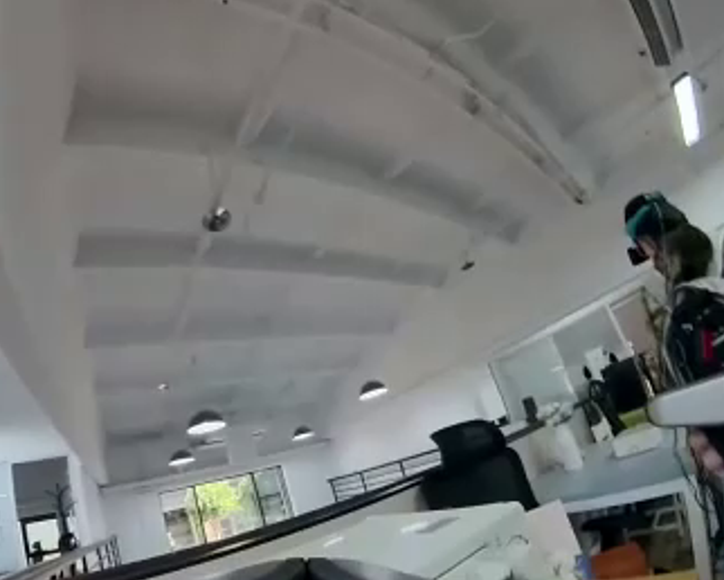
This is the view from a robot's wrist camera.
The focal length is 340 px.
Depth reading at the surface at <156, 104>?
2.07 m

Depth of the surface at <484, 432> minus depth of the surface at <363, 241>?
-3.28 m

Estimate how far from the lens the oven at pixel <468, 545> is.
0.22 m

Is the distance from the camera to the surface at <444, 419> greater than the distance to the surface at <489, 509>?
Yes

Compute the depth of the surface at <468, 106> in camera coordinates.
2.82 m

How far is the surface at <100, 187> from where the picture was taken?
2.35 m

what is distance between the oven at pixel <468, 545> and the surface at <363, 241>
4.37 m

